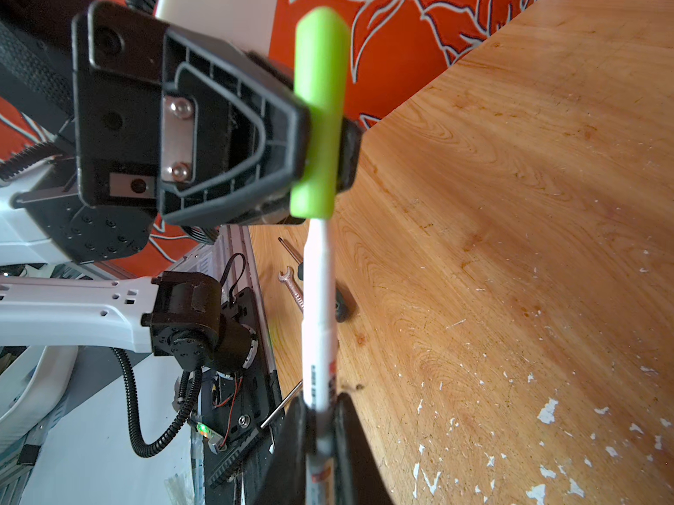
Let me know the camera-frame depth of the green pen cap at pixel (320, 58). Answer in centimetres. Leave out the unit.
6.2
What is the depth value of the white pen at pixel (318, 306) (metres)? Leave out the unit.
0.077
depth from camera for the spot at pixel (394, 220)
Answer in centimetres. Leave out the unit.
42.2
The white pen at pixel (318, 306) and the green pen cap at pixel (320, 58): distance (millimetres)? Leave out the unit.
55
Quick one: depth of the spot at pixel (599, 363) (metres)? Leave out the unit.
0.248
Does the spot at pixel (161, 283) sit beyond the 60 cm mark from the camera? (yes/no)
No
